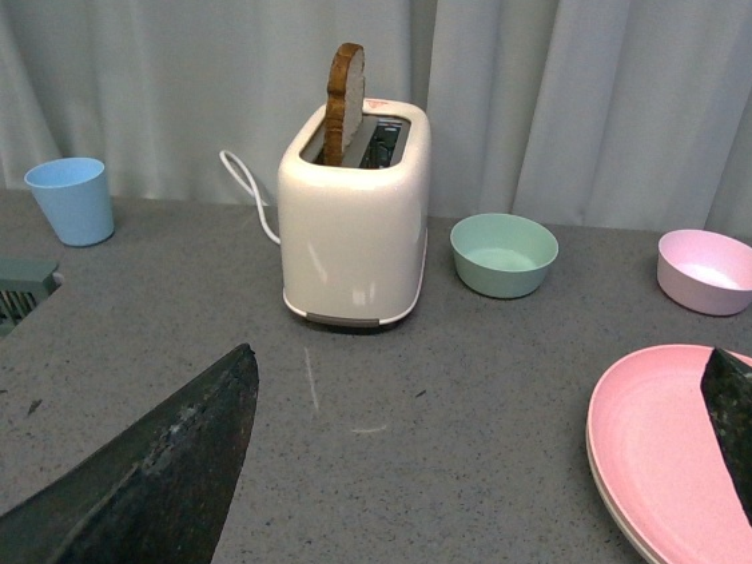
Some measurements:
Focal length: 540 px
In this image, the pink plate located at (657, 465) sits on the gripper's right.
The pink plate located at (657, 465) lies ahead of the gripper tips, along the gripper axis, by 192 mm.
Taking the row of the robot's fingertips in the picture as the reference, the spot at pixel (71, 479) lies below it.
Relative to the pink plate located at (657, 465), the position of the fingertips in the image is higher.
